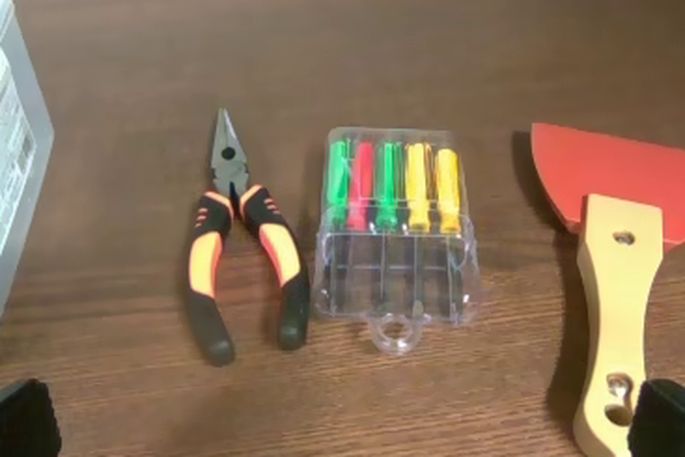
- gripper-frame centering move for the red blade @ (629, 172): right: 152 millimetres, then down: 52 millimetres
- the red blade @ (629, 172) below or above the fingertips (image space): above
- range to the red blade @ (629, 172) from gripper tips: 271 millimetres
